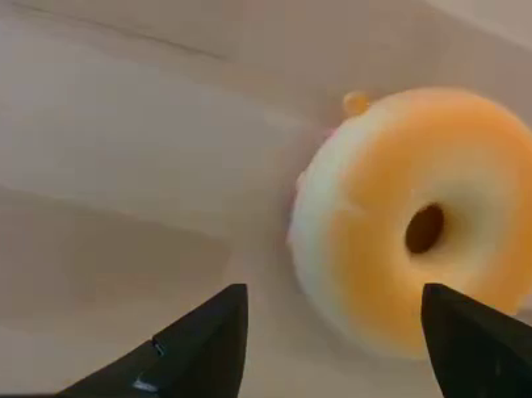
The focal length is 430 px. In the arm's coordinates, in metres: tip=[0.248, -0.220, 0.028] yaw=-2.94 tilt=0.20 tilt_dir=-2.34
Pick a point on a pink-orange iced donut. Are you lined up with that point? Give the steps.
Pink-orange iced donut: at (424, 223)
Where the gripper would land: (323, 273)
Offset right in the picture ≈ 0.039 m
Offset up in the picture ≈ 0.011 m
Picture right, in the arm's axes = (cos(yaw), sin(yaw)) = (cos(-2.94), sin(-2.94)) = (-0.980, -0.200)
Picture up, in the arm's axes = (-sin(yaw), cos(yaw)) = (0.200, -0.980)
Move = offset right × picture right + offset up × picture up = 0.039 × (-0.980, -0.200) + 0.011 × (0.200, -0.980) = (-0.036, -0.019) m
New position = tip + move = (0.248, -0.220) + (-0.036, -0.019) = (0.212, -0.239) m
Length of the move = √((-0.036)² + (-0.019)²) = 0.041 m
Lined up (within 0.02 m)? 0.041 ≥ 0.02, so no
